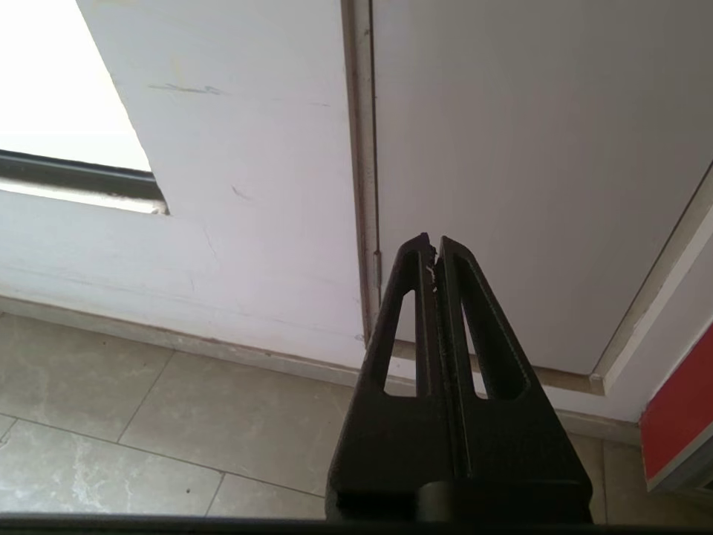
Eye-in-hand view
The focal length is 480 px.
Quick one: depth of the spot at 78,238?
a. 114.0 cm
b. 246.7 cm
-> a
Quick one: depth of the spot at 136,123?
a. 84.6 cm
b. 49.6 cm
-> a
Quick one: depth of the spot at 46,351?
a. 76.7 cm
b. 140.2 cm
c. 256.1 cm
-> b
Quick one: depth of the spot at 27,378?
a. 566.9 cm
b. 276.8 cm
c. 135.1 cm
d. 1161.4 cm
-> c
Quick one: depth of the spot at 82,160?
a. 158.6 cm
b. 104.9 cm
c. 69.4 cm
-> b
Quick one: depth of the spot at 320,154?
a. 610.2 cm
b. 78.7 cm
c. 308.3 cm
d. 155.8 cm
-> b
